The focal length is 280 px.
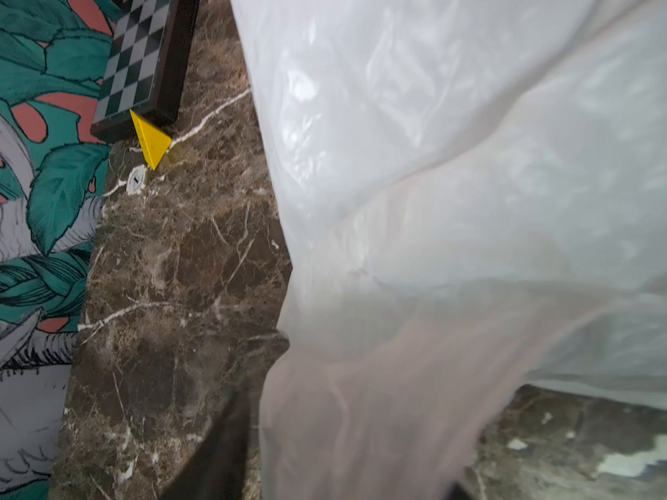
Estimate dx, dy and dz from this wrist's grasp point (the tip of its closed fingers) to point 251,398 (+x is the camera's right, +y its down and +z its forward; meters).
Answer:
(-0.053, 0.056, 0.111)

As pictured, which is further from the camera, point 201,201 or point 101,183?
point 101,183

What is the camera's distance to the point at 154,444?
0.764 feet

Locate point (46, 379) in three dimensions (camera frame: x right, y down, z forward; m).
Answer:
(-0.353, 0.150, 0.315)

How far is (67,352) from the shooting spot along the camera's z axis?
0.338m

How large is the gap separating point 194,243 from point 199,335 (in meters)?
0.082

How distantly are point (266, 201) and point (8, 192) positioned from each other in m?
0.335

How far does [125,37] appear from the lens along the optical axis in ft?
1.163

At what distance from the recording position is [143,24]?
0.342 metres

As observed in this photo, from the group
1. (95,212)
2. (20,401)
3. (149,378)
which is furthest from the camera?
(95,212)

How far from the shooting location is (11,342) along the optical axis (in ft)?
0.952

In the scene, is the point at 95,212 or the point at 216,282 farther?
the point at 95,212

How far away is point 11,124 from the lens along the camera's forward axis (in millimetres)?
305

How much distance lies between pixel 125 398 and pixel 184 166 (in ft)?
0.751

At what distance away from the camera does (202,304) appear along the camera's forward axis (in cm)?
24.4

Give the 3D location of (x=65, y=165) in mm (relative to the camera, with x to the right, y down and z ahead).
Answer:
(-375, -111, 355)

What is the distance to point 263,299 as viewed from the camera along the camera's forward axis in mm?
220

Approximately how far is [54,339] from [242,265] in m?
0.308

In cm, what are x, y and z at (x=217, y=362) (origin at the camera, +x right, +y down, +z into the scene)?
(-9.6, 8.6, 22.5)

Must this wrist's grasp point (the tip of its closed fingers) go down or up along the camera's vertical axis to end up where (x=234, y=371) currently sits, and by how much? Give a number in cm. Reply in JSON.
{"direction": "down", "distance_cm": 4.2}

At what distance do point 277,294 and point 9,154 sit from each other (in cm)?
38.6

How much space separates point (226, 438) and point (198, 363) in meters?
0.190

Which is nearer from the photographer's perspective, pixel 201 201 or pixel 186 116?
pixel 201 201

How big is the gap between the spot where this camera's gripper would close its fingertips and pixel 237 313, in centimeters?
14.9

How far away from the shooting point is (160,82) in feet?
0.983

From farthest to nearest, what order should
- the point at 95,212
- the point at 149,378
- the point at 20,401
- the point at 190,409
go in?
the point at 95,212 → the point at 20,401 → the point at 149,378 → the point at 190,409

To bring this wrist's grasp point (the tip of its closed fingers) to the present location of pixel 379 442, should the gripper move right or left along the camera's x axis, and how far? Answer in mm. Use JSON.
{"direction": "right", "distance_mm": 26}
